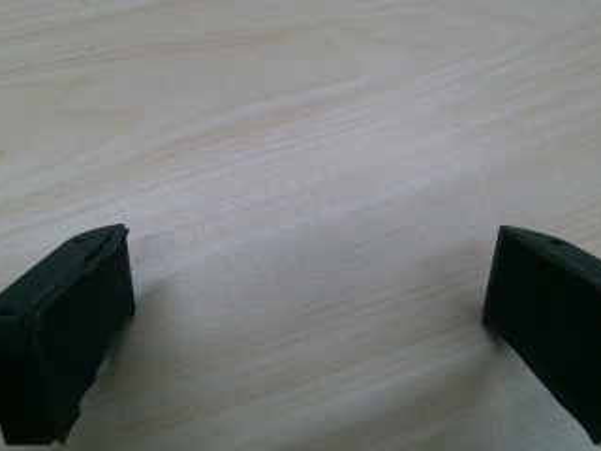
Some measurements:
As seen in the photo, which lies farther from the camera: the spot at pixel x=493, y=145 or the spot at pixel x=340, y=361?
the spot at pixel x=493, y=145
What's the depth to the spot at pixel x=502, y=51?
about 15.0cm
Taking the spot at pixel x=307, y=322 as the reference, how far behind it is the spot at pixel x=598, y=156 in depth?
about 3.0cm
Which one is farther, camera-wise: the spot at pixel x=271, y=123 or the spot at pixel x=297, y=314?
the spot at pixel x=271, y=123
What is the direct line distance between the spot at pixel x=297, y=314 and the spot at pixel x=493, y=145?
about 8.2cm
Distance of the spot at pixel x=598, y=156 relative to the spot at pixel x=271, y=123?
about 10.1cm
